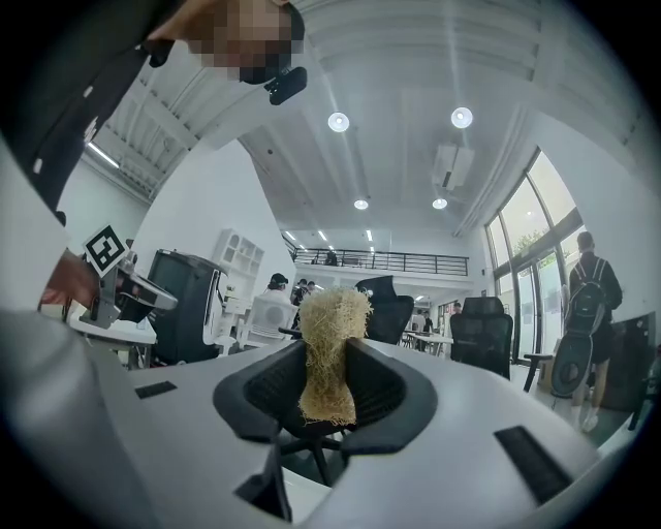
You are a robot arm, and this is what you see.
Depth reading at the spot at (368, 129)? Answer in m. Roughly is fine. Answer: 3.4
What's the camera's distance to the spot at (326, 195)? Answer in m. Roughly is fine. Answer: 6.0
How far does the spot at (338, 184) lie from the point of view of this shot? Answer in m. Roughly is fine. Answer: 5.4
Q: distance between the spot at (354, 220) and the spot at (233, 271)? Answer in m. Roughly is fine. Answer: 5.4
How far off is the spot at (401, 254) from whoever took this picture? Answer in m. Roughly is fine. Answer: 5.6
